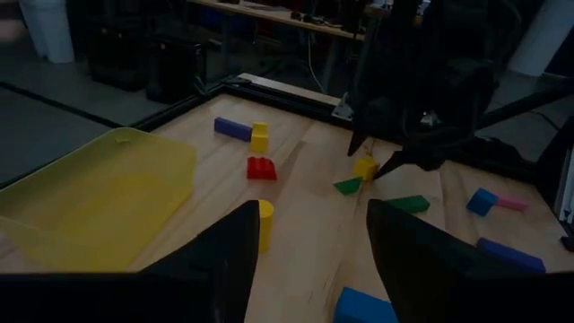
(1) Would a robot be mistaken if it reported that the yellow block at (365, 169) appears left of the blue bar block at (531, 263) in the camera image? Format: JSON
Solution: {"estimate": "no"}
(2) Shifting my gaze from the blue bar block at (531, 263) to the yellow block at (365, 169) in this shot, do my eyes move left or right? Format: JSON
Solution: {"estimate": "left"}
(3) Suppose a half-photo thumbnail must exclude the small blue cube at (482, 200). Which half, left or right, should it show? Format: JSON
Solution: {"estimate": "left"}
